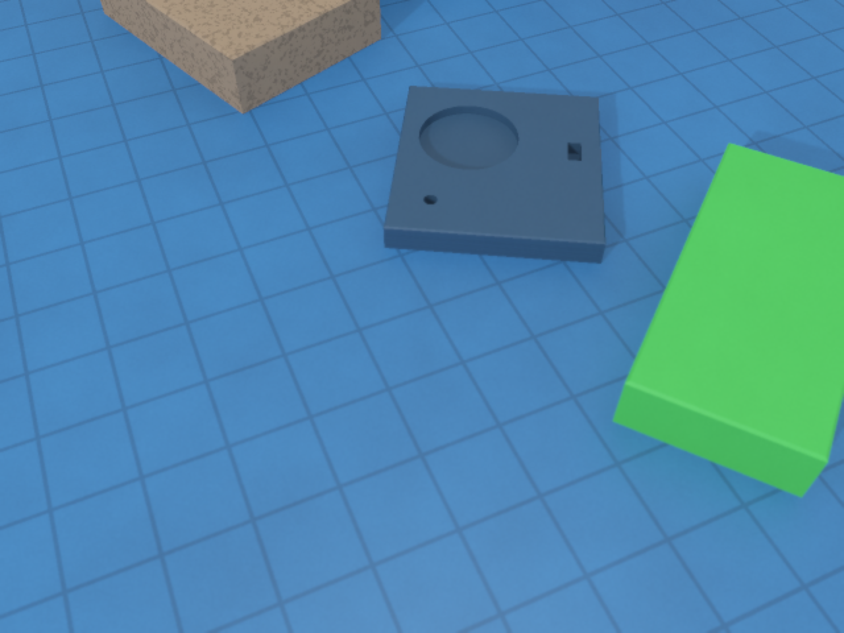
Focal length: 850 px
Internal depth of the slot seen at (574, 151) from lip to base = 0.5 centimeters
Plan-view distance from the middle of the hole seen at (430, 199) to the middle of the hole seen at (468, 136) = 3.4 centimeters
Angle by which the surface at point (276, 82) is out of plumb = 0 degrees
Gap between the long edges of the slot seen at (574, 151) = 0.4 centimeters
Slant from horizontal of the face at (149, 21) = 90 degrees
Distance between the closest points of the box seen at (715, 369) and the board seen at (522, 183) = 2.2 centimeters
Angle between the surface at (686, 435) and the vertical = 0 degrees
